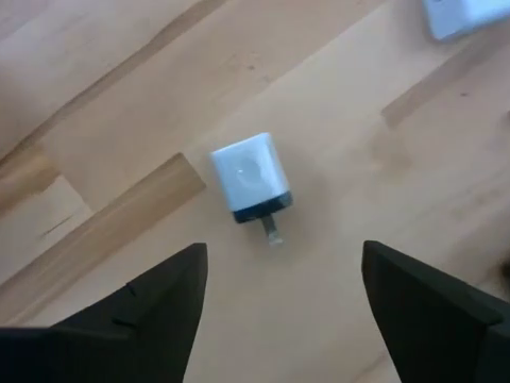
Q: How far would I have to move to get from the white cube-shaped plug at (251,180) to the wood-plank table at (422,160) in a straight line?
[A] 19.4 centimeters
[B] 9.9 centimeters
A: B
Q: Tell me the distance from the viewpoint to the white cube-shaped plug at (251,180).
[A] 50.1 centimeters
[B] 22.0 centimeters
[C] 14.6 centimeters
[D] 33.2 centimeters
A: C
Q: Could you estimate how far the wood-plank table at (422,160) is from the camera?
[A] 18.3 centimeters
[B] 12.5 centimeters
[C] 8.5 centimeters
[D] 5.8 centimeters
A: A
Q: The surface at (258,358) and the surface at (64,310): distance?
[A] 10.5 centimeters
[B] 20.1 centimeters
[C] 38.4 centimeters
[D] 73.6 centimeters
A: A
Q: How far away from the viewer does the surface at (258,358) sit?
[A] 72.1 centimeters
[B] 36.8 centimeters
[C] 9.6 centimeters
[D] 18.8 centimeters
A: D
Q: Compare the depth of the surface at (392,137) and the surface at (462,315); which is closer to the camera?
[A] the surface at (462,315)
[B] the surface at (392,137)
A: A
